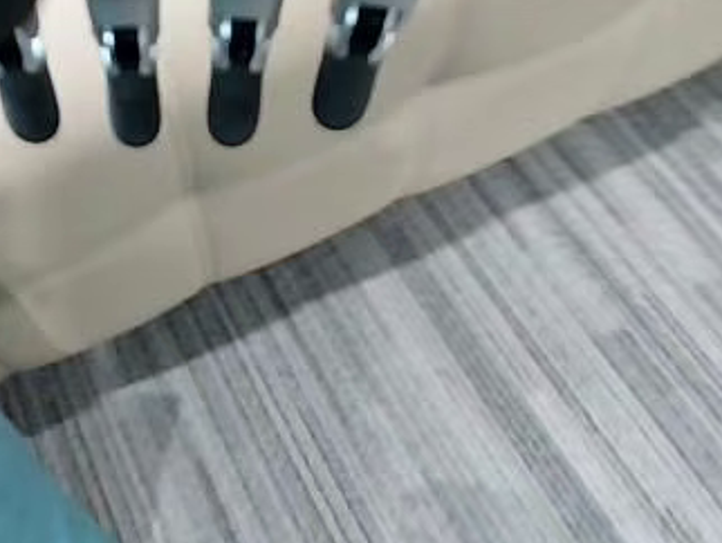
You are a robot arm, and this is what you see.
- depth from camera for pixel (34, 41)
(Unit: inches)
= 5.2
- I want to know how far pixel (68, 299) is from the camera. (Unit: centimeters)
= 52.9
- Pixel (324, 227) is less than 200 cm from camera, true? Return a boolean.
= True
